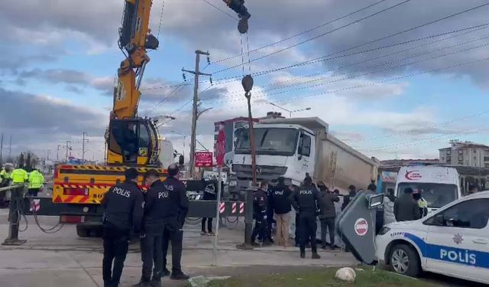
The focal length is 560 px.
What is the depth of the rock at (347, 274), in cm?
861.7
